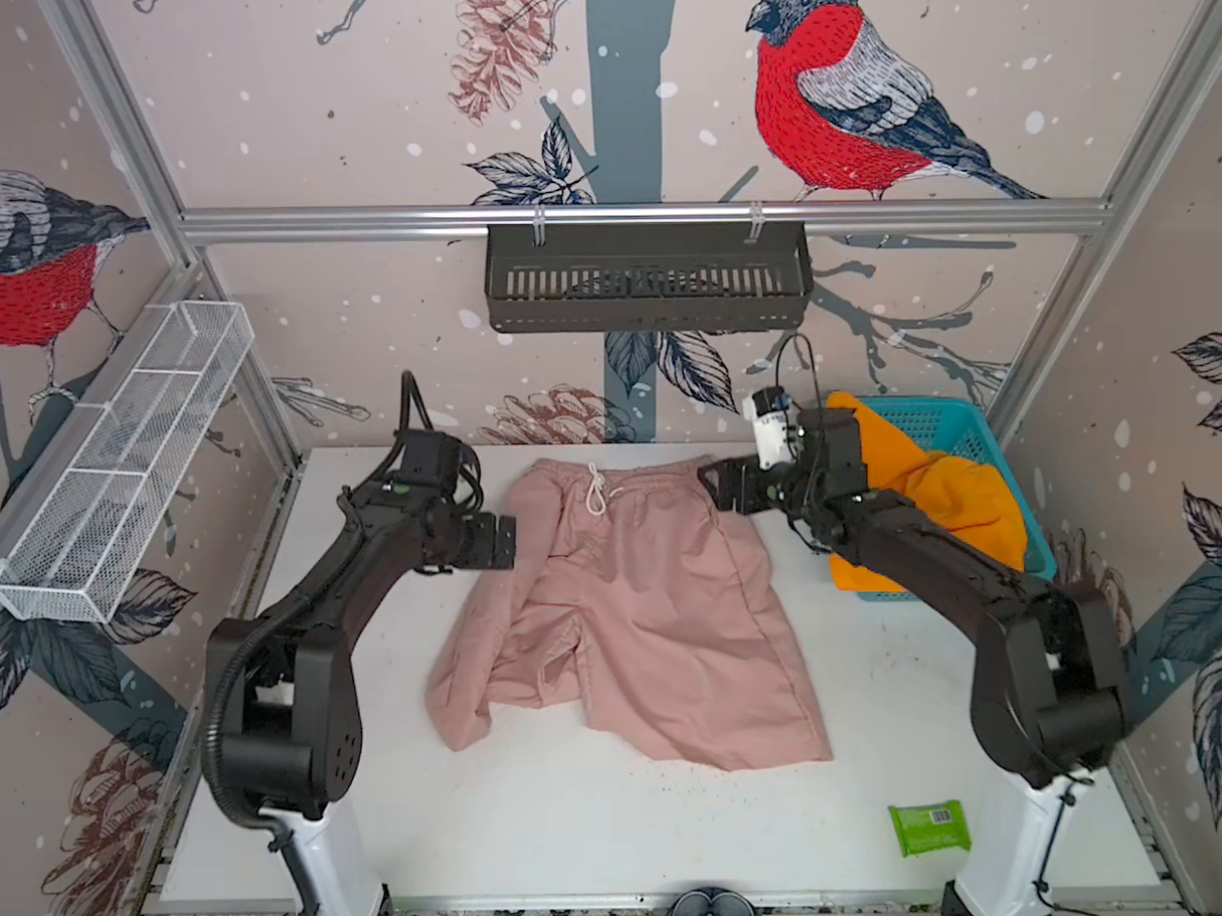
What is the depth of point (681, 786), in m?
0.873
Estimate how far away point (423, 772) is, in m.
0.892
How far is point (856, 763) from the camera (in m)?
0.885
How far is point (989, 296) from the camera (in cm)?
105.2
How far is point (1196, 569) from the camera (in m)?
0.812
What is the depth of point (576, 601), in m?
1.019
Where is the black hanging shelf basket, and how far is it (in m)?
(752, 277), 0.955 m
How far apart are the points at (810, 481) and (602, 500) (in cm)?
42.8
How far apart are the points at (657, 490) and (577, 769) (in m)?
0.450
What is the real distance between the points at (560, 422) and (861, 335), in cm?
49.4
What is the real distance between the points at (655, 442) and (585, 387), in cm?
16.1
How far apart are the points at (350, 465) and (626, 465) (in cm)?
46.3
